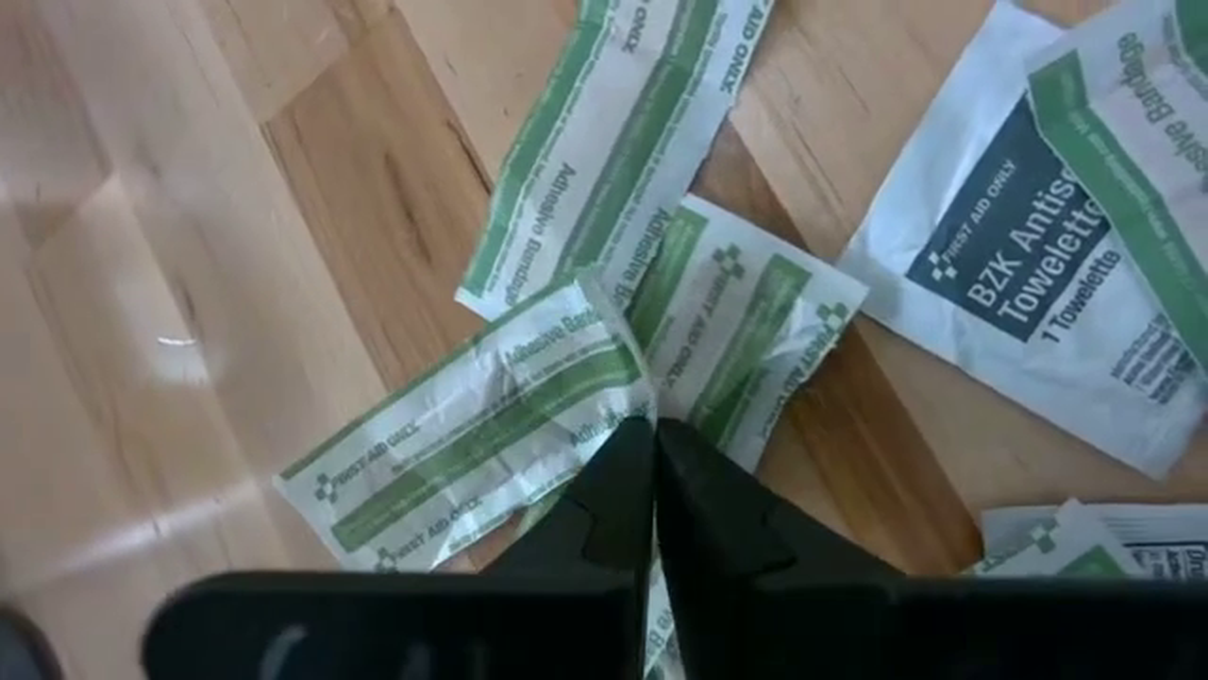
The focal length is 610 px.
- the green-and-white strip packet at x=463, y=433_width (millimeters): 33
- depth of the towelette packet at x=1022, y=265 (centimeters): 9.1
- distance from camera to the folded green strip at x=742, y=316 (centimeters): 10.3
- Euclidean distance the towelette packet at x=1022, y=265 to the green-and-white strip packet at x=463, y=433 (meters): 0.101
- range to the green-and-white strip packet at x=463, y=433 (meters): 0.123
